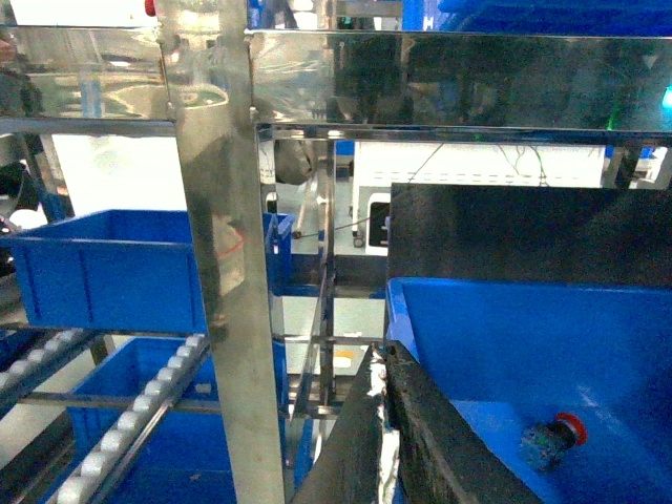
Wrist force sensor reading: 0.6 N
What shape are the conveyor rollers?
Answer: Cylindrical
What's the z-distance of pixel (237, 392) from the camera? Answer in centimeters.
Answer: 25 cm
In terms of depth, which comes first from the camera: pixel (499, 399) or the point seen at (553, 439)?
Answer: The point seen at (553, 439)
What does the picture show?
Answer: A metal frame with blue bins and roller tracks, seen past a dark gripper, with a small red and dark object in the bin on the right.
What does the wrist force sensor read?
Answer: 0.6 N
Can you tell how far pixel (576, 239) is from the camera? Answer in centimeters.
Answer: 50 cm
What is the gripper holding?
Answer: Nothing visible
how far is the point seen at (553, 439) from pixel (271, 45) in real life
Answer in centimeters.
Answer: 48 cm
